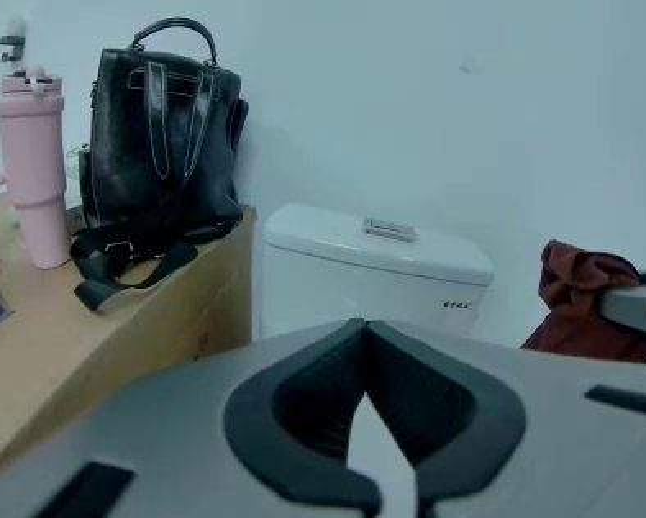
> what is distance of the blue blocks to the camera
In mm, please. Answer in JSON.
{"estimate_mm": null}
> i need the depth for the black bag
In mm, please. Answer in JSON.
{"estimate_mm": 302}
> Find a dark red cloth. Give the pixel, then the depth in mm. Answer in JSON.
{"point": [579, 284], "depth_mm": 134}
